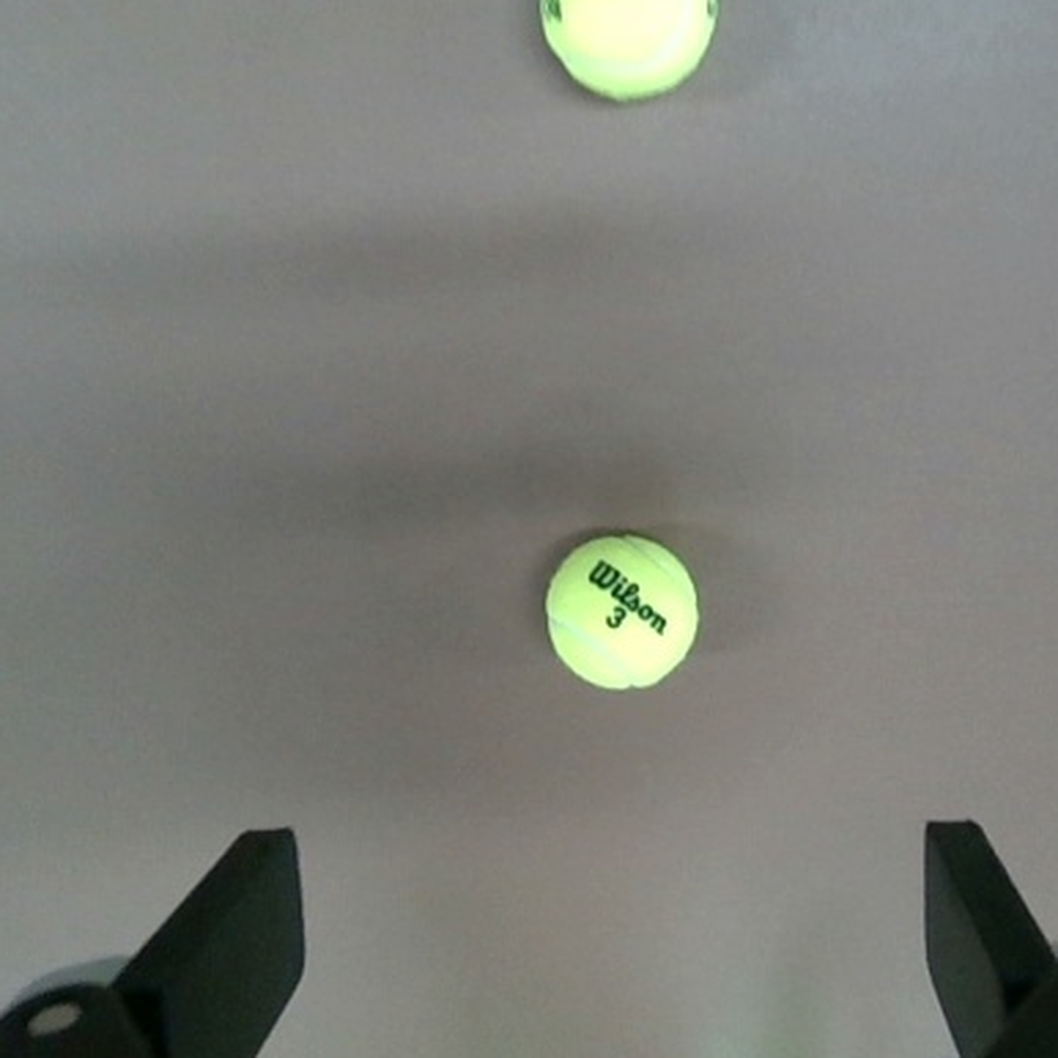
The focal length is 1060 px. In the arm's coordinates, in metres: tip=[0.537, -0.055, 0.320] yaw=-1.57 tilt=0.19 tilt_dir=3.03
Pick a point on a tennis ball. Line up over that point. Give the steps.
Tennis ball: at (631, 6)
Spot straight below the gripper: (666, 367)
Error right in the picture ≈ -0.008 m
Error up in the picture ≈ 0.145 m
Picture right, in the arm's axes = (cos(yaw), sin(yaw)) = (cos(-1.57), sin(-1.57)) = (0.001, -1.000)
Picture up, in the arm's axes = (-sin(yaw), cos(yaw)) = (1.000, 0.001)
Move = error right × picture right + error up × picture up = -0.008 × (0.001, -1.000) + 0.145 × (1.000, 0.001) = (0.145, 0.008) m
Goal = tip + move = (0.537, -0.055) + (0.145, 0.008) = (0.682, -0.047) m
Length of the move = √(0.145² + 0.008²) = 0.145 m
Lined up before moving (within 0.02 m)? 0.145 ≥ 0.02, so no
